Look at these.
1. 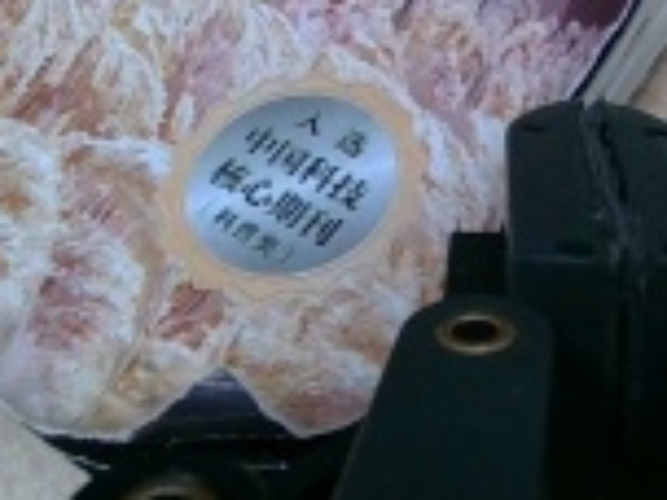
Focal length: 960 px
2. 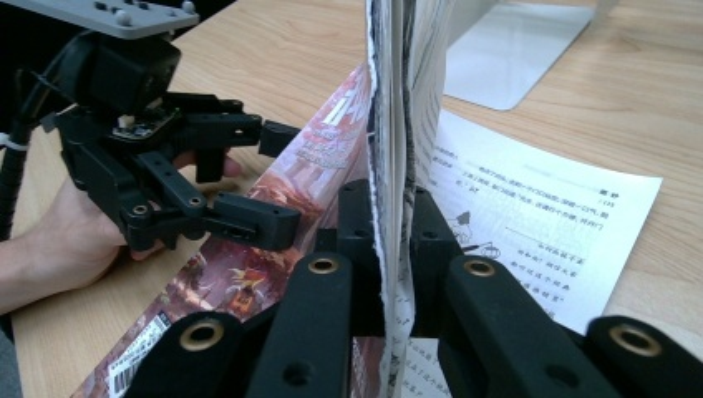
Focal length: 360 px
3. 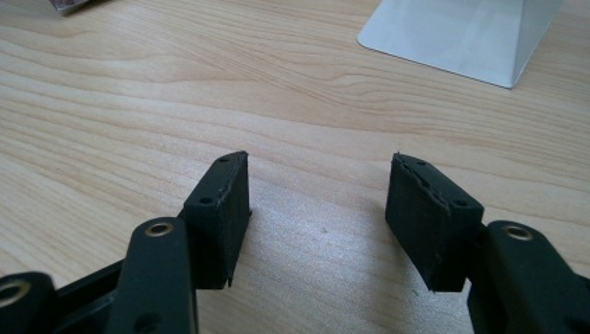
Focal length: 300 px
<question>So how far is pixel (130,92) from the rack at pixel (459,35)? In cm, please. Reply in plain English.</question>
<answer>Roughly 18.4 centimetres.</answer>
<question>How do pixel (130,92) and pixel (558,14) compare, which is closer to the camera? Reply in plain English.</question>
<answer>Pixel (130,92) is nearer.</answer>
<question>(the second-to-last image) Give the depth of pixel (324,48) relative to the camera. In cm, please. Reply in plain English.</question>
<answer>35.6 centimetres.</answer>
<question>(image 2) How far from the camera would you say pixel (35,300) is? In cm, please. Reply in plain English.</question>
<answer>Approximately 24.8 centimetres.</answer>
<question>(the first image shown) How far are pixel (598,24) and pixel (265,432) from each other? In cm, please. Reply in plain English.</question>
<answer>About 7.0 centimetres apart.</answer>
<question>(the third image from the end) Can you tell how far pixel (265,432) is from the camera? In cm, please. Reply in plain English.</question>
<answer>About 9.9 centimetres.</answer>
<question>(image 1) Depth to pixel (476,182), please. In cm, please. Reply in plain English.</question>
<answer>Approximately 11.4 centimetres.</answer>
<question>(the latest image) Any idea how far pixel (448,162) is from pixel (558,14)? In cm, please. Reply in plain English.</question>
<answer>My estimate is 16.1 centimetres.</answer>
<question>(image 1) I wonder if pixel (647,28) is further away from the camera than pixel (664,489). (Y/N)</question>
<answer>Y</answer>
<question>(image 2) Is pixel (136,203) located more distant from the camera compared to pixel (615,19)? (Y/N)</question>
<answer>N</answer>
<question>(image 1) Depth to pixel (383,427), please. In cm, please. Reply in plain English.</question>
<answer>About 6.4 centimetres.</answer>
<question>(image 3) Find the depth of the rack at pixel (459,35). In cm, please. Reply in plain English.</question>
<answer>About 17.7 centimetres from the camera.</answer>
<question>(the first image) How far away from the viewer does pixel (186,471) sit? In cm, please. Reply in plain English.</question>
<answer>That's 6.7 centimetres.</answer>
